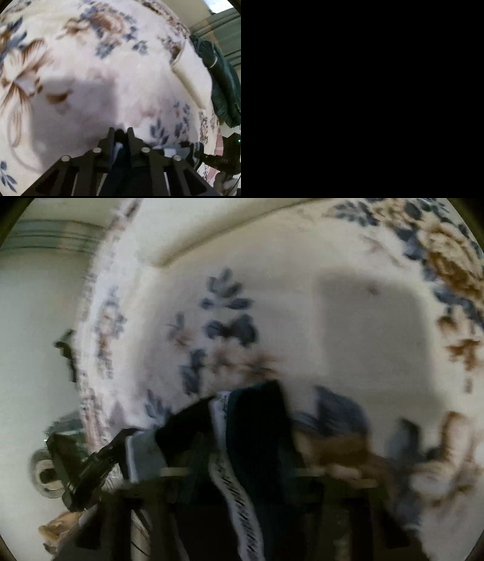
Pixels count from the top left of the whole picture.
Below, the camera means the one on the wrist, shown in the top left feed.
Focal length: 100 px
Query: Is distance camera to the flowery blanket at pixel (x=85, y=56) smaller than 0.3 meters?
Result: yep
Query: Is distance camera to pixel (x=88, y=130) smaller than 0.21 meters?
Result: yep
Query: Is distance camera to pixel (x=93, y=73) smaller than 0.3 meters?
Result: yep
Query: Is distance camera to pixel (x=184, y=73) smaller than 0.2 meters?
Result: nope
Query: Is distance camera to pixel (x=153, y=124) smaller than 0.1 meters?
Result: nope
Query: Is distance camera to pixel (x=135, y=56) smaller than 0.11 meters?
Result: nope
